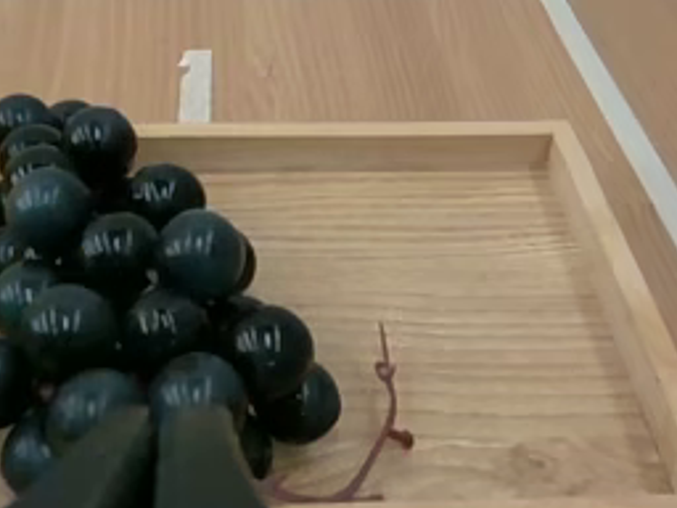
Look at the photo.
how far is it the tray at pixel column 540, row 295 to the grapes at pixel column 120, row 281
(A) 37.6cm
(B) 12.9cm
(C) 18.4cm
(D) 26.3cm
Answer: (B)
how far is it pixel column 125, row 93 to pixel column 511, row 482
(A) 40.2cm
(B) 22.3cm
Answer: (B)
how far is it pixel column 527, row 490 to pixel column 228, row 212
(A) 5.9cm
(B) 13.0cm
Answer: (B)
